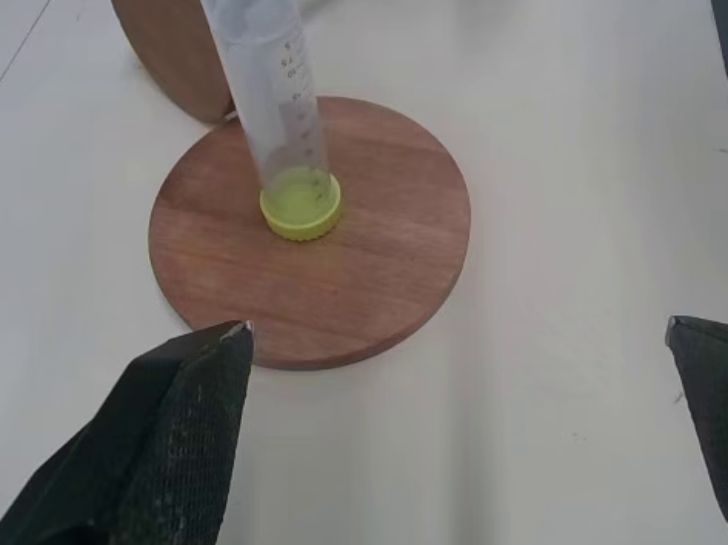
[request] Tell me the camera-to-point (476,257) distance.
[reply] 0.265m
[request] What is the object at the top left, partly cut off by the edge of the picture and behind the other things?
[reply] A round brown wooden disc
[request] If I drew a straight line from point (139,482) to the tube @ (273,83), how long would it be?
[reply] 0.161m
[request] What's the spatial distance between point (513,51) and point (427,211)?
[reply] 0.123m
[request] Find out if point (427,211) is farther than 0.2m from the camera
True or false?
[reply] True
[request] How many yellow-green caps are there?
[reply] One
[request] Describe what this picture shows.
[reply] A clear plastic tube stands upside down on its yellow-green cap on a round wooden board, with another wooden disc behind it on a white table and dark gripper fingers at the lower left and right edges.
